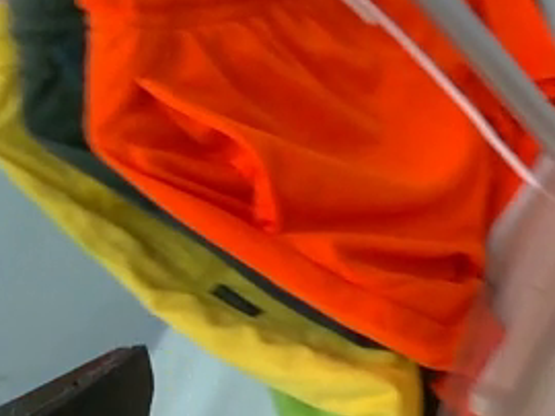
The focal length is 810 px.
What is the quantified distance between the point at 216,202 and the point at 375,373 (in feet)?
0.375

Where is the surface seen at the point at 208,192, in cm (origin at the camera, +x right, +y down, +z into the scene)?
(-3.5, -0.9, 38.2)

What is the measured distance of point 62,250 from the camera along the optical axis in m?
0.926

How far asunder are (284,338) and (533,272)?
162 mm

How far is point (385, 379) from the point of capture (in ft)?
1.304

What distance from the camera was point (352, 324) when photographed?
1.283 ft

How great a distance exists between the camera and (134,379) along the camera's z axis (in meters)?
0.146

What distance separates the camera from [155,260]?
442 millimetres

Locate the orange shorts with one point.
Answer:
[309,132]

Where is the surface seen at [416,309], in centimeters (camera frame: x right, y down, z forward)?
(6.7, 5.0, 41.3)

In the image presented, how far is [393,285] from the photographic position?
399mm

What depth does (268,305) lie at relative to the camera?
0.423 meters

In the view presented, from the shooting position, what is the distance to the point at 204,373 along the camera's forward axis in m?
0.804

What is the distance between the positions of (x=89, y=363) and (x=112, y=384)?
0.034 ft
